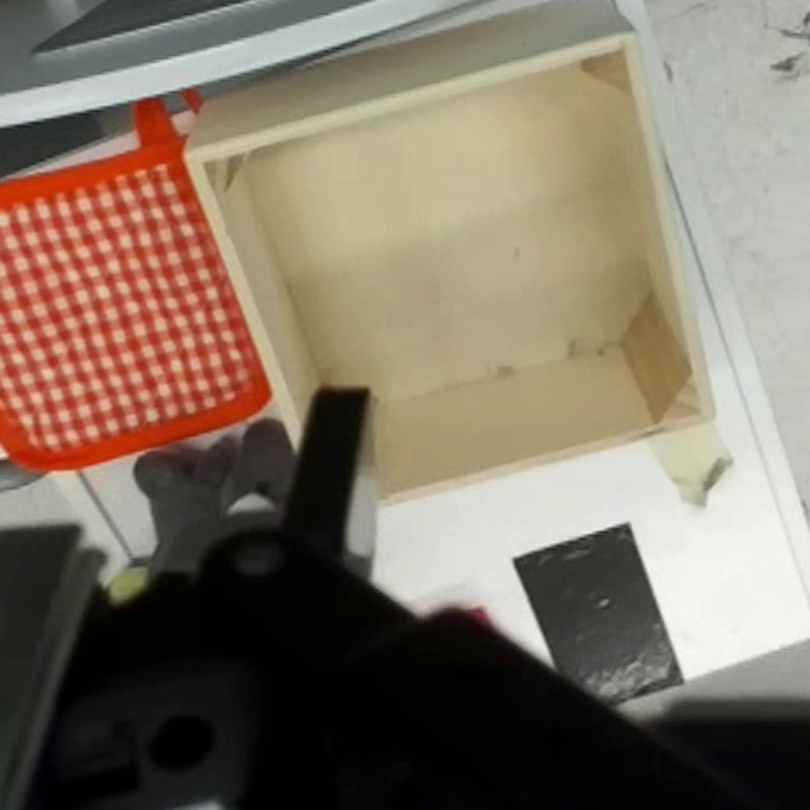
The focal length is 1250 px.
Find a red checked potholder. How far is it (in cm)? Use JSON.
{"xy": [67, 277], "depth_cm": 41.9}
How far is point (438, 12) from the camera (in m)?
0.390
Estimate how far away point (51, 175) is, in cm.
40.1
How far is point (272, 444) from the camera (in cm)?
44.4
